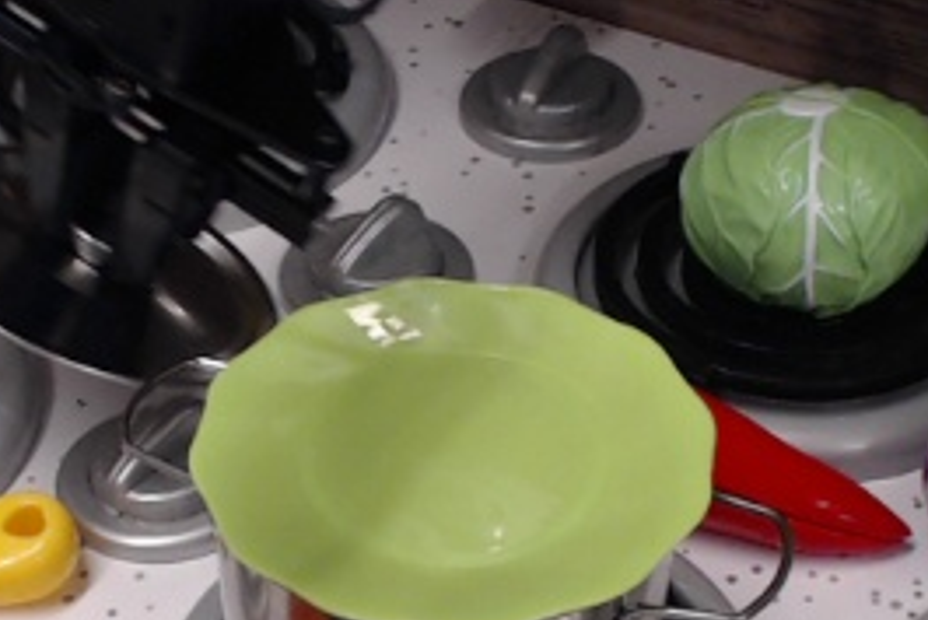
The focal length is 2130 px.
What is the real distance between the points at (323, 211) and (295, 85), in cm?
2.9
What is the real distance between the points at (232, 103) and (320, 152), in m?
0.022
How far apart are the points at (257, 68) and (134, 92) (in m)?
0.031
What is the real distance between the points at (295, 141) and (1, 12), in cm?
8.1
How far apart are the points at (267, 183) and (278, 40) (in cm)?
3.2
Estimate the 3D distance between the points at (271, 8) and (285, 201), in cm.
4.5
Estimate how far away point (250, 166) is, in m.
0.483
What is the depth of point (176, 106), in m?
0.487
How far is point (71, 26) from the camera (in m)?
0.470
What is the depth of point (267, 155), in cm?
48.6
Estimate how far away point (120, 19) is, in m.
0.460
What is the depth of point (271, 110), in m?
0.469
